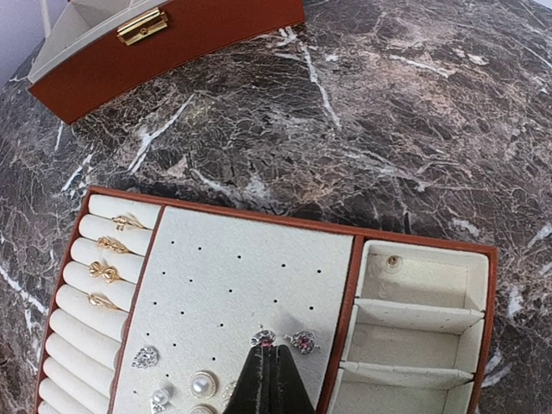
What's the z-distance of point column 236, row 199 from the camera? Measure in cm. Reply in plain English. Along the camera's viewing axis, point column 236, row 199 is 15.6 centimetres out.
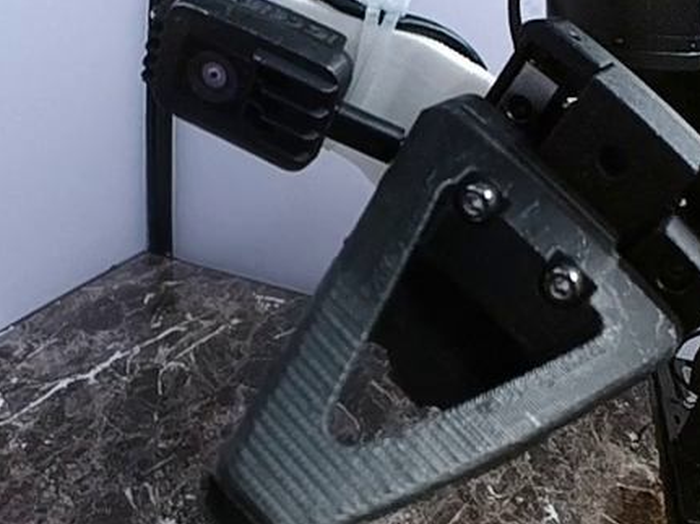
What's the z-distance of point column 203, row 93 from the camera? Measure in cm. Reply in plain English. Along the camera's viewing axis, point column 203, row 93 is 13.8 centimetres out.
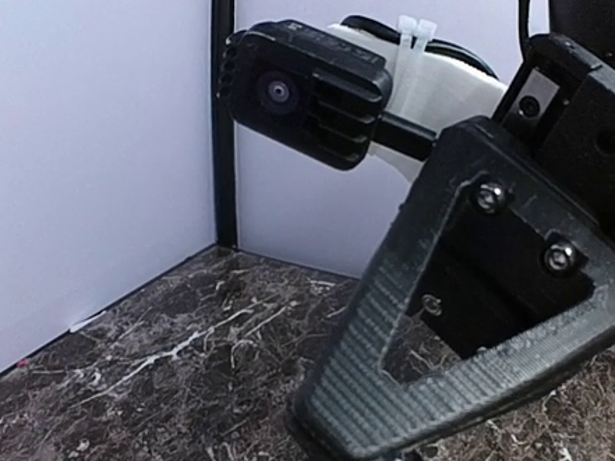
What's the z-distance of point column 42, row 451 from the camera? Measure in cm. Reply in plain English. Along the camera's viewing axis, point column 42, row 451 is 38.5 centimetres out.
